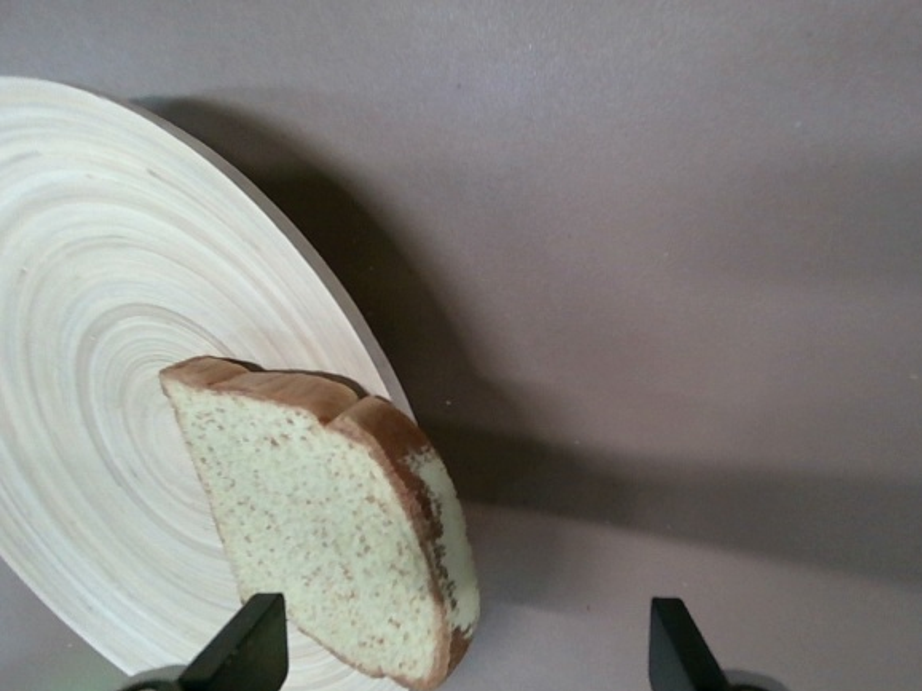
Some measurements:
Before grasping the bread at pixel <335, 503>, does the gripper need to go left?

yes

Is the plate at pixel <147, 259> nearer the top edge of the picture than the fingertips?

yes

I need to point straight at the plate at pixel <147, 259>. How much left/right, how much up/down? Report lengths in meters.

left 0.133 meters and up 0.100 meters

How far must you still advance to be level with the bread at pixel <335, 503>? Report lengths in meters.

about 0.037 meters

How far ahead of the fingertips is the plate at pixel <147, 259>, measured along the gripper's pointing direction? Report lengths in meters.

about 0.090 meters

